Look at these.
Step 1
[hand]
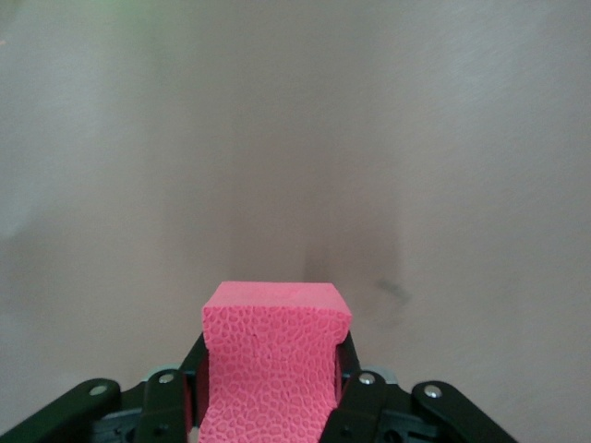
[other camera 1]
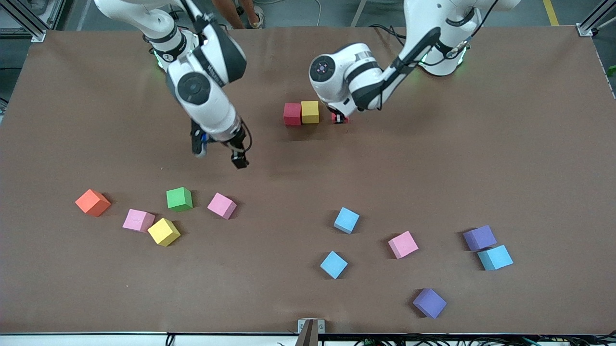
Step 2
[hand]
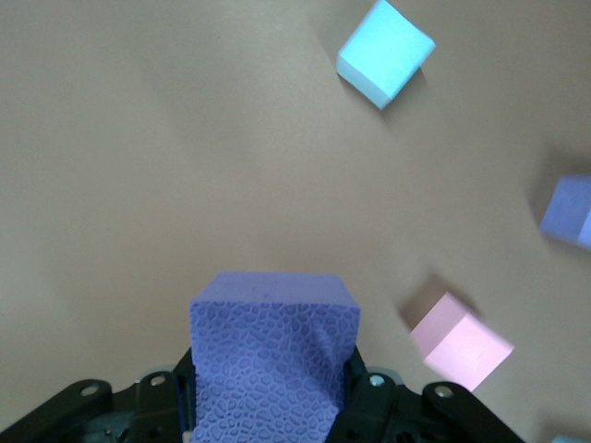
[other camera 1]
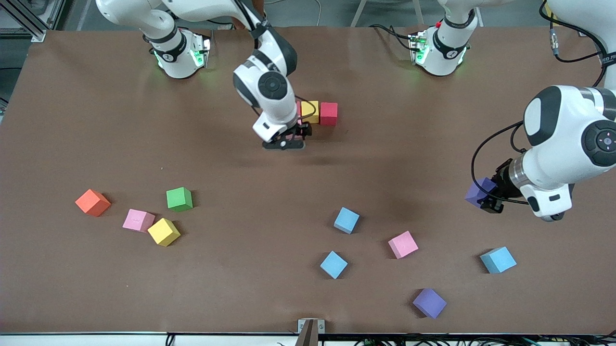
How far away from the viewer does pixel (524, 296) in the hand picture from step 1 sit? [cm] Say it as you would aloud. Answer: Nineteen centimetres.
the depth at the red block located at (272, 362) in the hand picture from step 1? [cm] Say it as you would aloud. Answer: Fourteen centimetres.
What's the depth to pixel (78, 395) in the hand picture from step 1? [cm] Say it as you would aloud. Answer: Ten centimetres.
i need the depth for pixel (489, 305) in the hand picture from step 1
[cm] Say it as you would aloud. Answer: Nineteen centimetres.
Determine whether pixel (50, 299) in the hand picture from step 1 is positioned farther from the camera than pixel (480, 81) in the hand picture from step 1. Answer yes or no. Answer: Yes.
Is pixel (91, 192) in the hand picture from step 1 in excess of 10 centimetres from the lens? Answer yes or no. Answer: Yes.
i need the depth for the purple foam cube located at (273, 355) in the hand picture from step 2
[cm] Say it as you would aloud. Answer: Thirteen centimetres.
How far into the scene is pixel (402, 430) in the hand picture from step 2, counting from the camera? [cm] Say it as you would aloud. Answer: Ten centimetres.
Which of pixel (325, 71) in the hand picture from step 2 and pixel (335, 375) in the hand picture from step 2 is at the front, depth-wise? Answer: Pixel (335, 375) in the hand picture from step 2.
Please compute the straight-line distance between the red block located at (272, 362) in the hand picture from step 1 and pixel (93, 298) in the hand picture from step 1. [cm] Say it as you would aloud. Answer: Eighteen centimetres.
